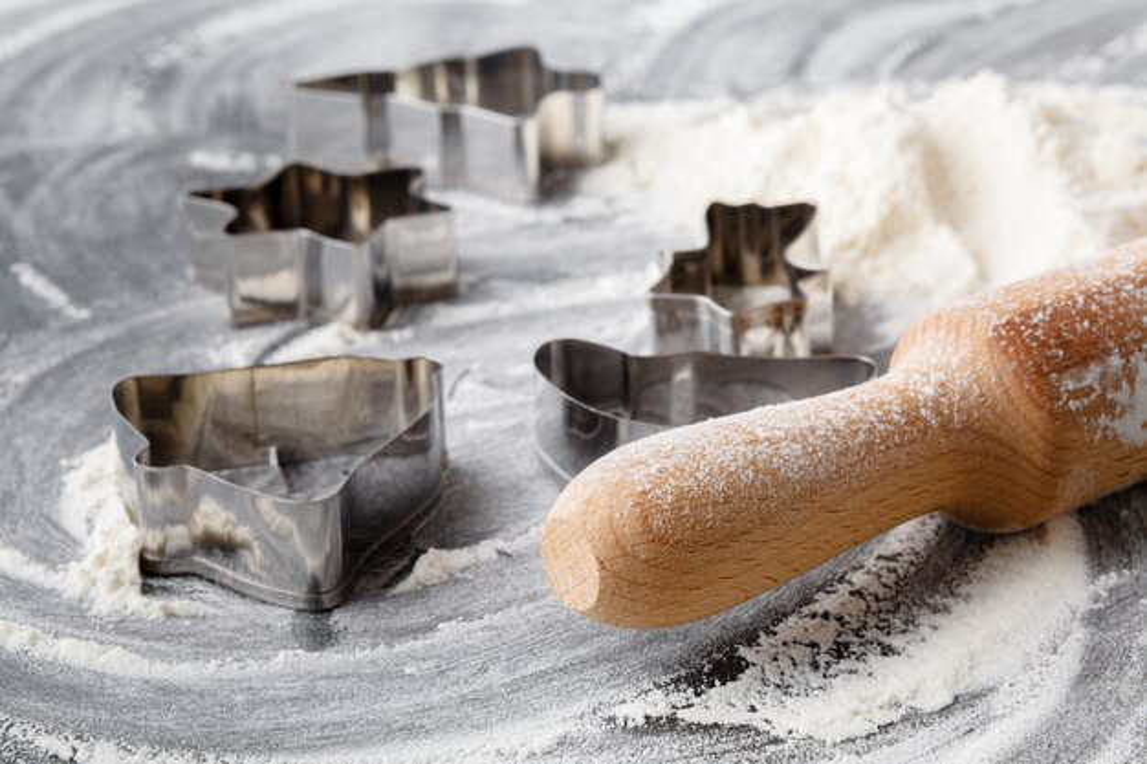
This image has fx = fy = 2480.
the depth at the metal cookie cutter at [662, 394]? (in cm)
=> roughly 47.6 centimeters
